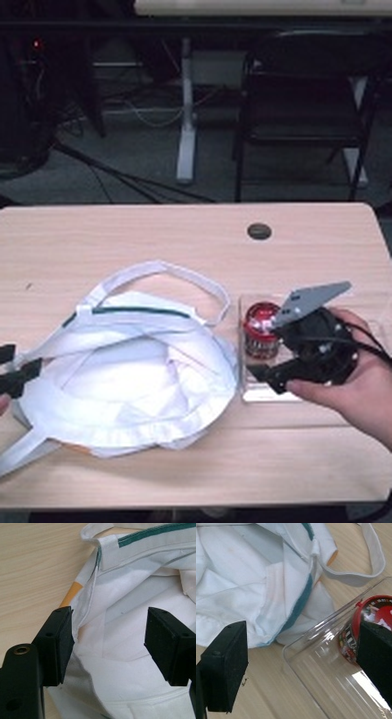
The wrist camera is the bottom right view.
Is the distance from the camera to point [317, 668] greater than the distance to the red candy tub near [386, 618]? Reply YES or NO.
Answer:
YES
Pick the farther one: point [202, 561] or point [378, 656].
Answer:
Point [202, 561] is deeper.
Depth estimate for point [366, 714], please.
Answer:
Close to 23.9 cm.
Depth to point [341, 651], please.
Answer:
25.7 cm.
